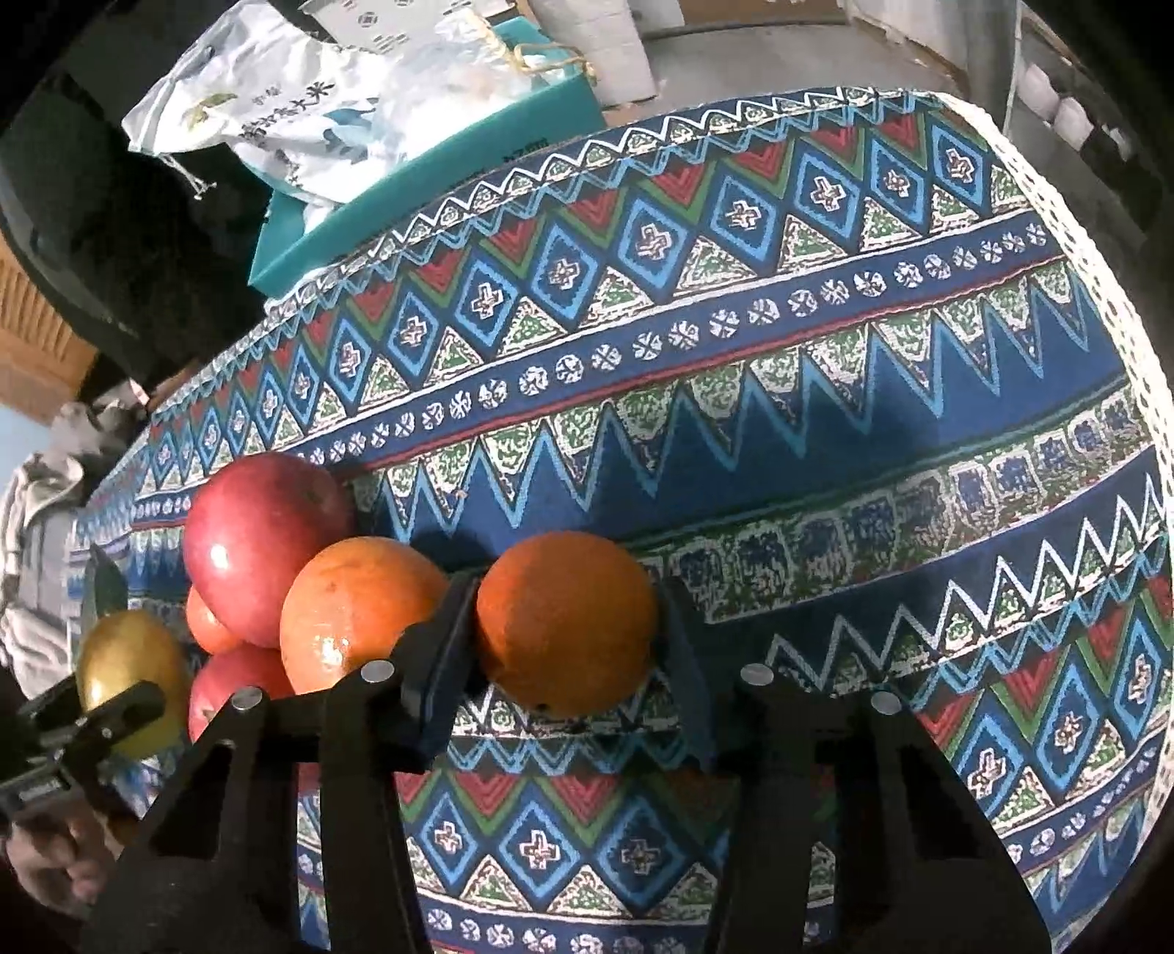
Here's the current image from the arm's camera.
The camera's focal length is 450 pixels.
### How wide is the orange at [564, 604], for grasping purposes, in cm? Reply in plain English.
Side to side, the width of the orange at [564, 604] is about 4.2cm.

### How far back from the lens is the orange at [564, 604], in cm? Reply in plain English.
Measured from the camera, the orange at [564, 604] is 9.7cm away.

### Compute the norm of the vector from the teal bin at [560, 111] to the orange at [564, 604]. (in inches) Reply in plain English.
The estimated distance from the orange at [564, 604] to the teal bin at [560, 111] is 13.6in.

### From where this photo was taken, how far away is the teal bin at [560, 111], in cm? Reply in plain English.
Looking through the camera, the teal bin at [560, 111] is about 26.3cm away.

